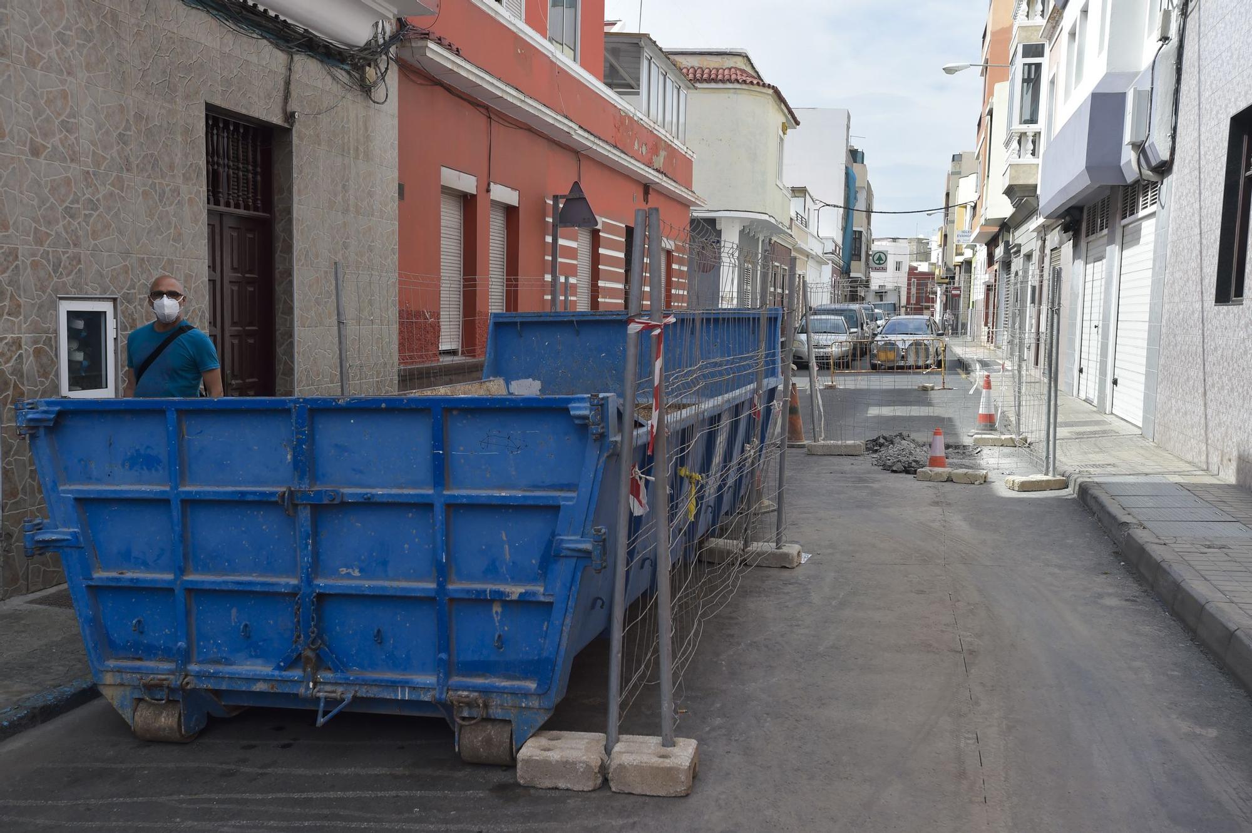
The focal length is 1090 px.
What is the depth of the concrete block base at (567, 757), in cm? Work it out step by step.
Endpoints: (516, 757), (606, 763)
Actual size ≈ 34.8 cm
Size in pixels = sqrt((606 - 516)^2 + (763 - 757)^2) = 90 px
Depth = focal length * actual size / size in pixels = 1090 * 34.8 / 90 = 421.5 cm
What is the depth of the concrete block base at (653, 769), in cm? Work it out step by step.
Endpoints: (607, 765), (697, 768)
Actual size ≈ 34.2 cm
Size in pixels = sqrt((697 - 607)^2 + (768 - 765)^2) = 90 px
Depth = focal length * actual size / size in pixels = 1090 * 34.2 / 90 = 414.2 cm
